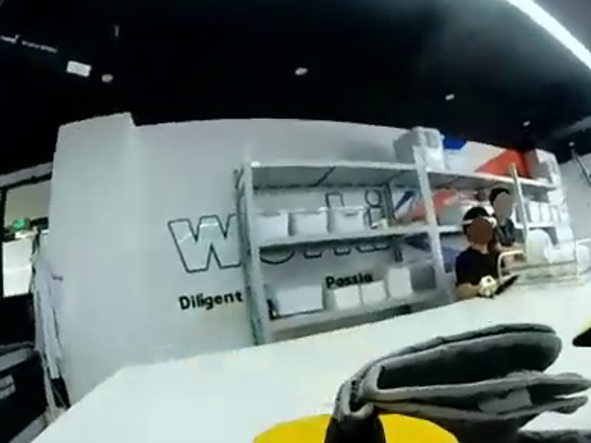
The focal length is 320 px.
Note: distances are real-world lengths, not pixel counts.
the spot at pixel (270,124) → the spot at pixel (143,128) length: 1.25 metres
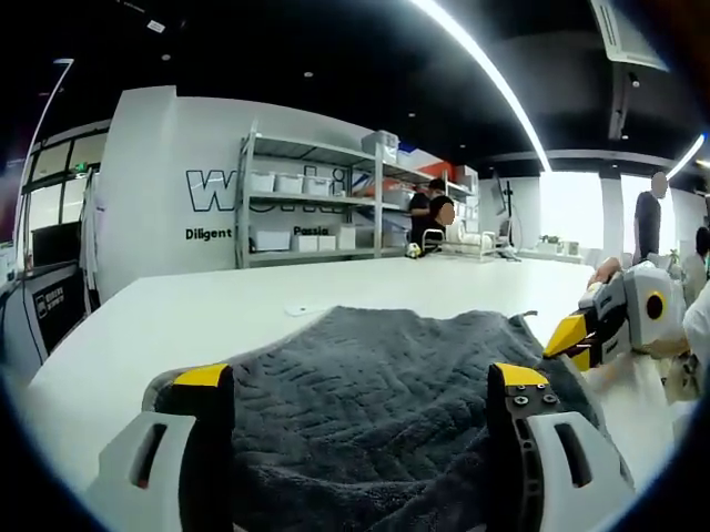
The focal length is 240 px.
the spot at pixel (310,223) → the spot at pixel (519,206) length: 5.24 metres
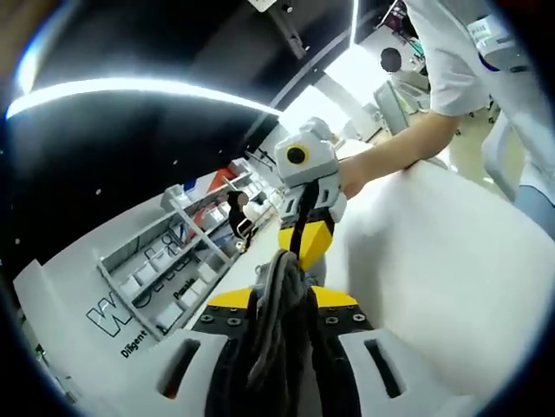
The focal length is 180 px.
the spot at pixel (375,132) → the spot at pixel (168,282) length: 6.15 metres
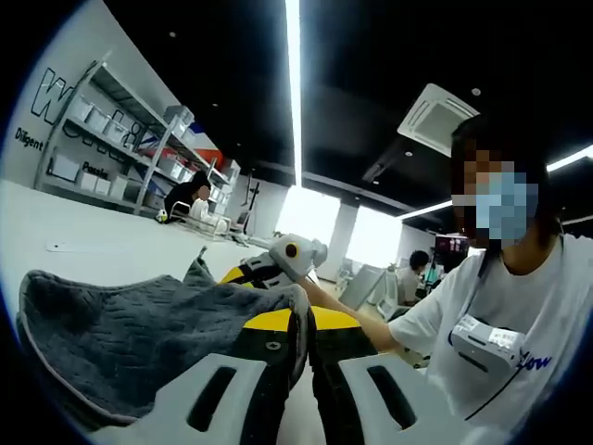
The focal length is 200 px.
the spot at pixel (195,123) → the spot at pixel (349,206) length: 4.83 metres
